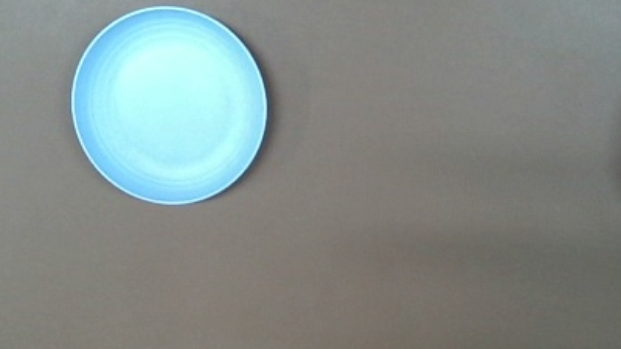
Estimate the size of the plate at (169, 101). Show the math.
True size ≈ 20.0 cm
Edge pixels: (169, 6), (169, 203)
Size in pixels = 203 − 6 = 197 px
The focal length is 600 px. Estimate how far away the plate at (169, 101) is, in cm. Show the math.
Distance = focal length × true size / size in pixels = 600 × 20.0 / 197 = 60.9 cm
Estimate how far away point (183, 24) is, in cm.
60.2
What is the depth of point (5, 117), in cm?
64.2
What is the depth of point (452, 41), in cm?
60.8
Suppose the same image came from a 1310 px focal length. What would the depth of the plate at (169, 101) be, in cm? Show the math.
Distance = focal length × true size / size in pixels = 1310 × 20.0 / 197 = 133.0 cm
